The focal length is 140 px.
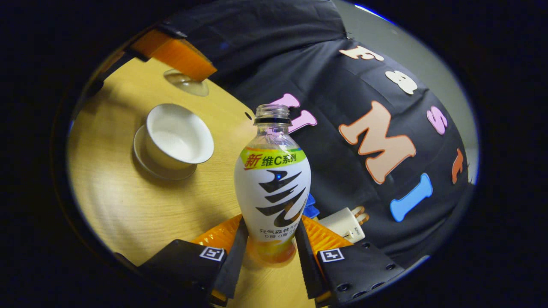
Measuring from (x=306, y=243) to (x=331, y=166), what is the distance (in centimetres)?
48.4

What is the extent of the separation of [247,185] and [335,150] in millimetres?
515

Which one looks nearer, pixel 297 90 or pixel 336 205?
pixel 336 205

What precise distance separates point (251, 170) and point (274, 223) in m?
0.046

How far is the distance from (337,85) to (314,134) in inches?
13.29

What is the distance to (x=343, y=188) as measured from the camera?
0.478 meters

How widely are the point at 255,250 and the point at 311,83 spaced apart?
0.811 metres

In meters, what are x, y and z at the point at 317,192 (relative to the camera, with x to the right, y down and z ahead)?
(0.176, 0.164, 0.523)

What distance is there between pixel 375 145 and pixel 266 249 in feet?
1.808

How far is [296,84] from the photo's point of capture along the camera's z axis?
2.251ft

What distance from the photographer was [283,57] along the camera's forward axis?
685mm

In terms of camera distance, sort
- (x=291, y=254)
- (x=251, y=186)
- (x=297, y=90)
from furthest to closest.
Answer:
(x=297, y=90) > (x=291, y=254) > (x=251, y=186)

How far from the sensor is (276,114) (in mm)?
87

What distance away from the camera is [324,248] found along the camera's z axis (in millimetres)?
72

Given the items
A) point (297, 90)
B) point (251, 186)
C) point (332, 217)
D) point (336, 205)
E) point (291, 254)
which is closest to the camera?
point (251, 186)

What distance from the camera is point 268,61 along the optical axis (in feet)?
2.282

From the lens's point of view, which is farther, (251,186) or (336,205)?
(336,205)

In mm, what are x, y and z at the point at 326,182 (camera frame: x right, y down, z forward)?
(207, 117, 516)

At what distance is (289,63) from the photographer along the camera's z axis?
2.273ft

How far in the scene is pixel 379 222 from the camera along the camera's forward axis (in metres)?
0.370

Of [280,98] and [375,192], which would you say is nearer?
[375,192]

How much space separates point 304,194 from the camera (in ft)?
0.288

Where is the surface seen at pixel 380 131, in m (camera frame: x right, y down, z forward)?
(0.435, -0.121, 0.430)
